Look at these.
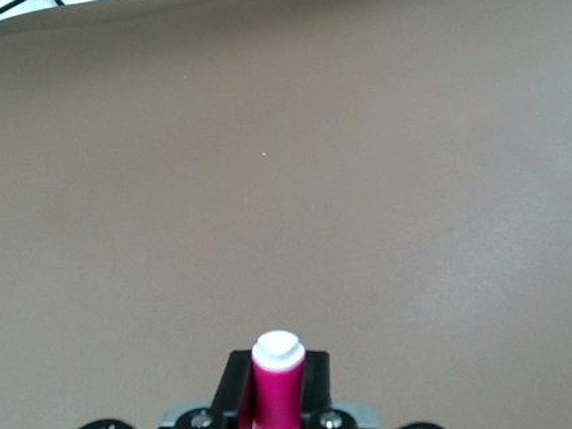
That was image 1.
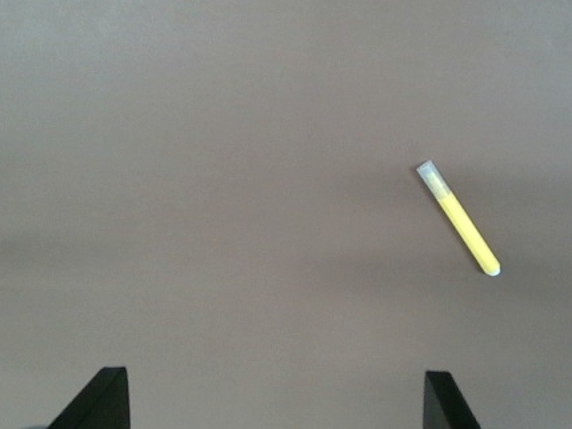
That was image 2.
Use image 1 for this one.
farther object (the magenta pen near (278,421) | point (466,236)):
Point (466,236)
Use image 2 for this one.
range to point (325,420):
21.6 inches
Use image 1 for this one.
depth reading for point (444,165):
18.8 inches
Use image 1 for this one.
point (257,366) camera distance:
5.7 inches
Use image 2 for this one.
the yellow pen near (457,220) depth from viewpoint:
18.8 inches
